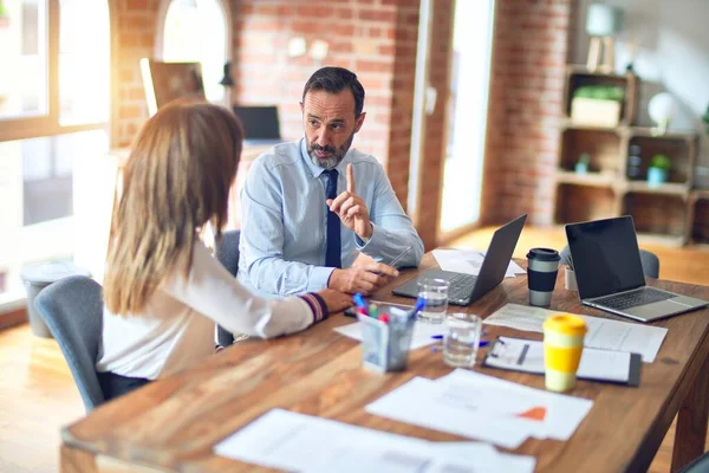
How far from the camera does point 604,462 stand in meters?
1.63

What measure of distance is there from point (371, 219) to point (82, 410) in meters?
1.32

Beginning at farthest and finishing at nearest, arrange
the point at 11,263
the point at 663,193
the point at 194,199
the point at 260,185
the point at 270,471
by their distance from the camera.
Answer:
the point at 663,193 > the point at 11,263 > the point at 260,185 > the point at 194,199 > the point at 270,471

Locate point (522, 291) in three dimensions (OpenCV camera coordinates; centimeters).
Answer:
(49, 16, 276)

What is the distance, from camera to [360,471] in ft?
4.95

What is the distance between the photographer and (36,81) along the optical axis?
432 centimetres

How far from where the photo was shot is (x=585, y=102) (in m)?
7.40

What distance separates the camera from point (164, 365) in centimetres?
215

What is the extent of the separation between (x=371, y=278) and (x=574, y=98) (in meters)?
5.37

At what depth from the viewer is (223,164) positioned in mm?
2049

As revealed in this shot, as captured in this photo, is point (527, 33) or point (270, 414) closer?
point (270, 414)

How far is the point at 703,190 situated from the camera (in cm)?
719

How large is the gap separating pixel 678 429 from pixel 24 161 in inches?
121

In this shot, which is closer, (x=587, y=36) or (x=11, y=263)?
(x=11, y=263)

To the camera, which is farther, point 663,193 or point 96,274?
point 663,193

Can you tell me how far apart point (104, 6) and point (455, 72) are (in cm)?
318

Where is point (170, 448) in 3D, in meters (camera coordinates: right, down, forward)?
(-0.30, 0.35, 1.57)

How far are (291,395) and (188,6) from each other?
370 cm

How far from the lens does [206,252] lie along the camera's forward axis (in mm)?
2049

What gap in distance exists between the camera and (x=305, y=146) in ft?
9.93

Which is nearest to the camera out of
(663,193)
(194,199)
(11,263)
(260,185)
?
(194,199)

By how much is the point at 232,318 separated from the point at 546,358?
674 mm

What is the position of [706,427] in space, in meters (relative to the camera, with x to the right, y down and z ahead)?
(1.12, 0.61, 3.01)
